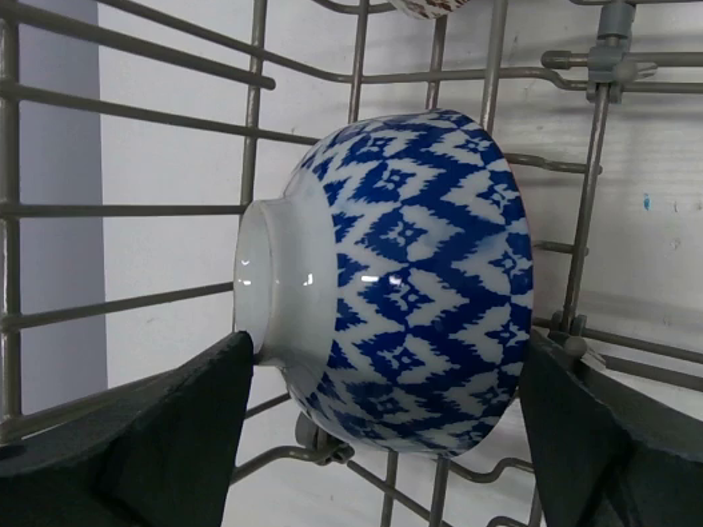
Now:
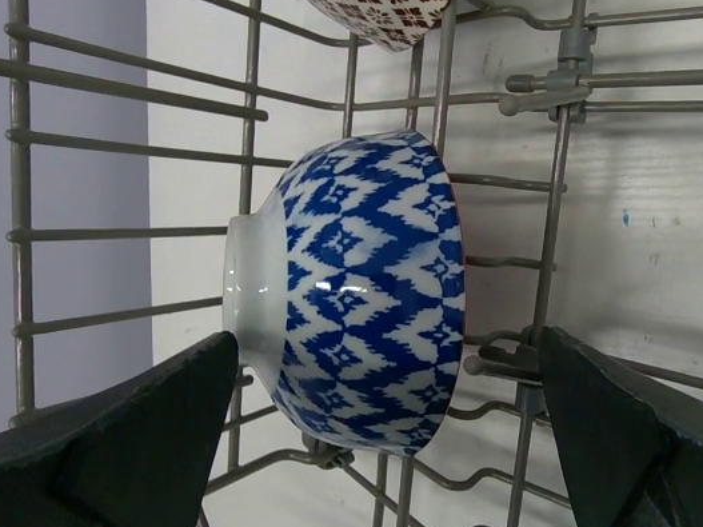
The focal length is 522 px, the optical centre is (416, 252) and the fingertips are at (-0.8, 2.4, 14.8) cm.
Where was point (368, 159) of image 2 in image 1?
[420, 141]
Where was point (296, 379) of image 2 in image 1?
[344, 383]
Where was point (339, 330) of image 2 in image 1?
[401, 330]
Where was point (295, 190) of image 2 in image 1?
[337, 173]
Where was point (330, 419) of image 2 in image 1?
[377, 425]
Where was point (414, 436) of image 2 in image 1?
[464, 439]
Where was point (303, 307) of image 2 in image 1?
[358, 305]
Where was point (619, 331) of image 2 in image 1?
[638, 315]
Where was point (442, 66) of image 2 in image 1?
[497, 34]
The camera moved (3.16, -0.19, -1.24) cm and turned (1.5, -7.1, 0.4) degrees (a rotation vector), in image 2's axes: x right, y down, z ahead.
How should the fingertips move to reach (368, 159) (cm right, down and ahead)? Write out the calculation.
In image 1: (420, 141)
Lens distortion: small
Corrected for the turn = (420, 141) rotated by (-1.5, 7.1, -0.4) degrees = (484, 154)
Parallax in x = 484 - 368 = 116 px
Pixels from centre = 484 - 416 = 68 px
Depth = (focal length * move right - pixels from centre * move ahead) / parallax = (522 * 3.16 - 68 * (-1.24)) / 116 = (1649.52 - (-84.32)) / 116 = 1733.84 / 116 = 14.9 cm
Right of the camera = (x - centre x) * depth / focal length = (368 - 416) * 14.9 / 522 = -1.4 cm
Down from the camera = (y - centre y) * depth / focal length = (159 - 252) * 14.9 / 522 = -2.7 cm
From the fingertips = (right, down, depth) - fingertips = (-1.4, -2.7, 14.9) - (-0.8, 2.4, 14.8) = (-0.6, -5.1, 0.1) cm
If I closed now, would that point be between the fingertips? no
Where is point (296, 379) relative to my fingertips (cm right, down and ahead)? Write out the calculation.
In image 1: (344, 383)
Lens distortion: small
Corrected for the turn = (344, 383) rotated by (-1.5, 7.1, -0.4) degrees = (410, 397)
Parallax in x = 410 - 296 = 114 px
Pixels from centre = 410 - 416 = -6 px
Depth = (focal length * move right - pixels from centre * move ahead) / parallax = (522 * 3.16 - (-6) * (-1.24)) / 114 = (1649.52 - 7.44) / 114 = 1642.08 / 114 = 14.4 cm
Right of the camera = (x - centre x) * depth / focal length = (296 - 416) * 14.4 / 522 = -3.3 cm
Down from the camera = (y - centre y) * depth / focal length = (379 - 252) * 14.4 / 522 = 3.5 cm
From the fingertips = (right, down, depth) - fingertips = (-3.3, 3.5, 14.4) - (-0.8, 2.4, 14.8) = (-2.5, 1.1, -0.4) cm
If I closed now, would that point be between the fingertips? maybe
